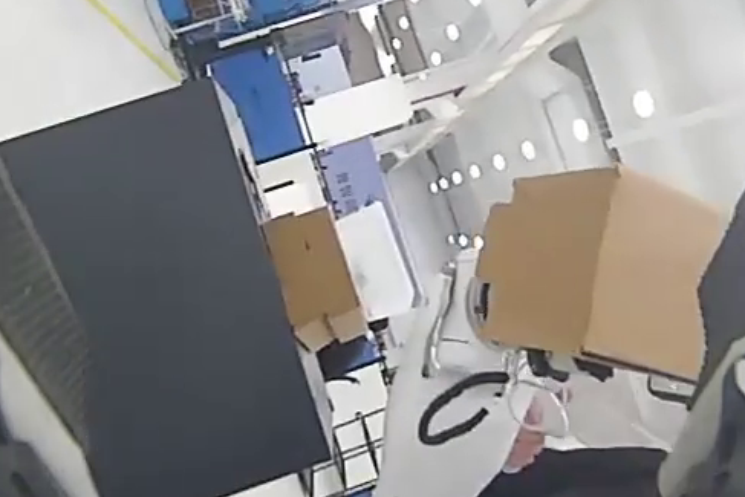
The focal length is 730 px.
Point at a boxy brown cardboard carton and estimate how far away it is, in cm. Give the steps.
Pixel: (591, 262)
Edges: (581, 353), (618, 170)
Apparent span = √((618 - 581)² + (353 - 170)²) = 187 px
Actual span ≈ 7.9 cm
Distance = focal length · actual span / apparent span = 730 · 7.9 / 187 = 30.8 cm
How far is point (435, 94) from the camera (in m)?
7.397
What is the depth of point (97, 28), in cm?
448.5
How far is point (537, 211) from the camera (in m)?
0.353
